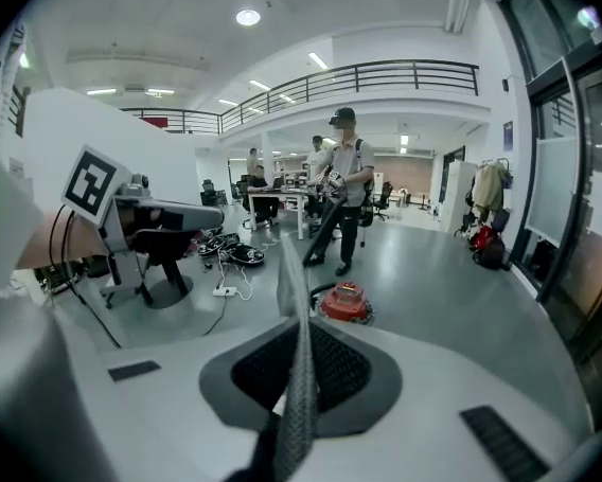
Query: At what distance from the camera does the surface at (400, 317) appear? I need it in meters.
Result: approx. 1.119 m
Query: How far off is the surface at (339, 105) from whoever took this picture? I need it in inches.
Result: approx. 117.8 in
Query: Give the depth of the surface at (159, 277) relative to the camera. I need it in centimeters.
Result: approx. 168.0 cm
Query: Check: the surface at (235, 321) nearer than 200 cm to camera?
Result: yes
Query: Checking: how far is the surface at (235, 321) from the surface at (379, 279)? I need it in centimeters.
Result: approx. 148.3 cm
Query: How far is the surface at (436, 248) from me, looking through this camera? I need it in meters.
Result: approx. 2.216 m
